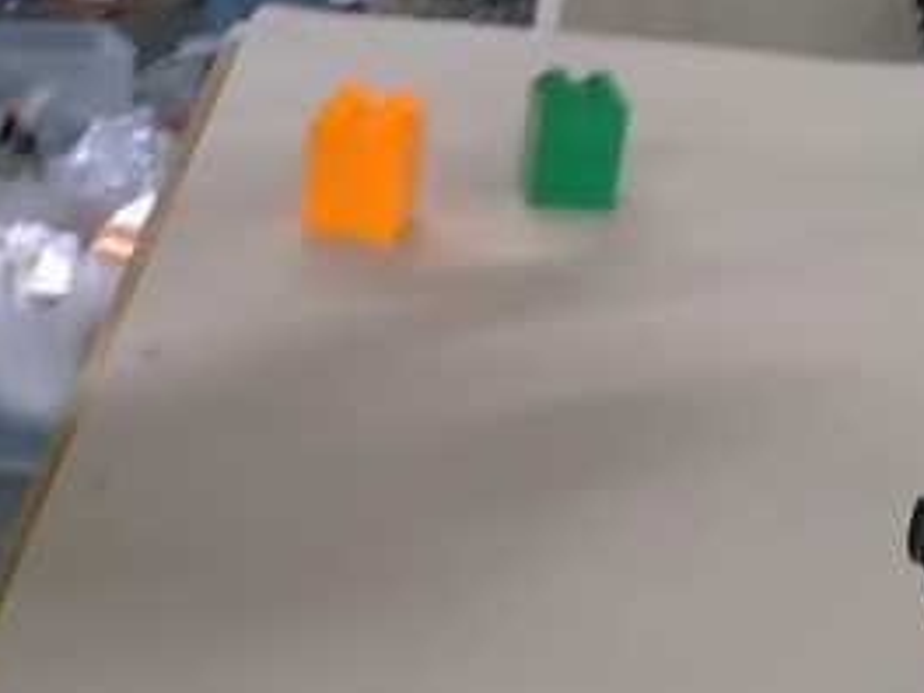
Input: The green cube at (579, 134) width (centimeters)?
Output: Approx. 3.4 cm
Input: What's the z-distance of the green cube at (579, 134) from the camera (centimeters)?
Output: Approx. 48.2 cm
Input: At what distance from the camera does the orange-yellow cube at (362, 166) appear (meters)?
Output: Approx. 0.439 m
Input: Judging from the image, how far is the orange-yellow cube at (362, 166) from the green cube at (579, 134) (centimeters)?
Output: Approx. 8.8 cm
